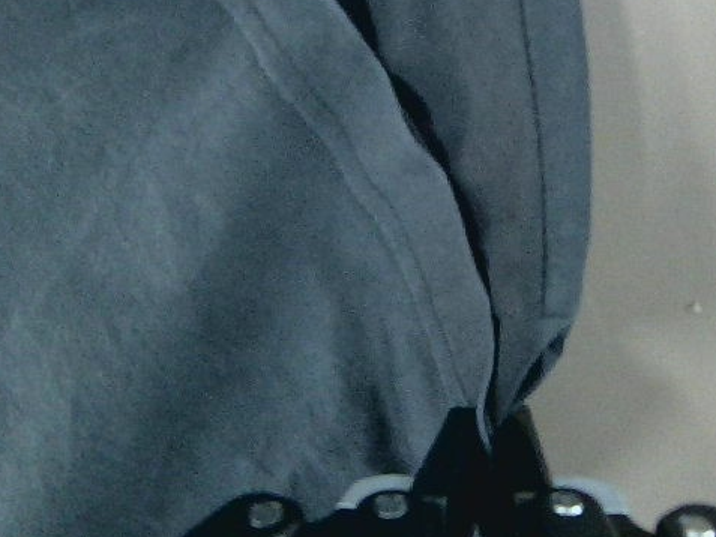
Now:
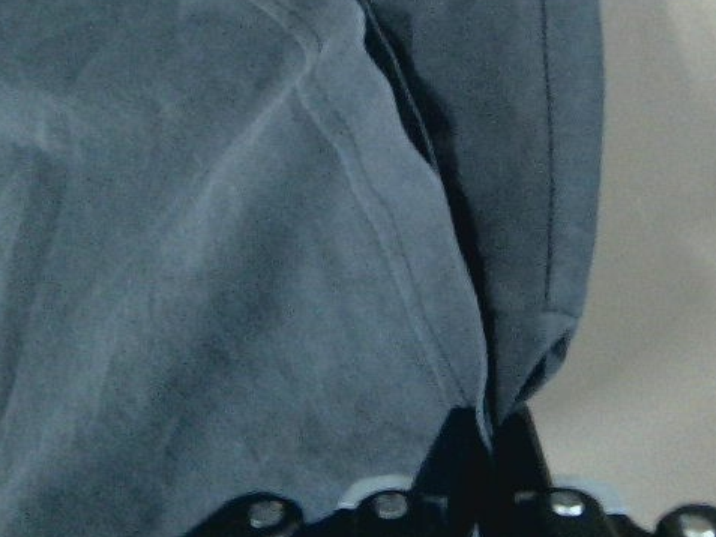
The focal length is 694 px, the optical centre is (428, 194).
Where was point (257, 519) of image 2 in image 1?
on the gripper
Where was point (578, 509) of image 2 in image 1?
on the gripper
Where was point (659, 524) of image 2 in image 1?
on the gripper
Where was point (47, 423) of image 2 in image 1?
out of view
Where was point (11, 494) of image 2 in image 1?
out of view
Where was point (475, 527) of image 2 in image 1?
on the gripper
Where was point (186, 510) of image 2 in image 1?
out of view
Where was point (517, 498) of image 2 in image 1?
on the gripper
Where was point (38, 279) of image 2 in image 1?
out of view
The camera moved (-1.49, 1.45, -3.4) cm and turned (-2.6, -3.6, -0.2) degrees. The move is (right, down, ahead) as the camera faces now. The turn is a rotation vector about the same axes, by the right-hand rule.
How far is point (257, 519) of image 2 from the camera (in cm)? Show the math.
Same point in image 1: it moves with the camera, so can't triangulate
Estimated depth: about 9.8 cm
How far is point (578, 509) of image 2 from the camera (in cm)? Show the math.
Same point in image 1: it moves with the camera, so can't triangulate
Estimated depth: about 10.0 cm
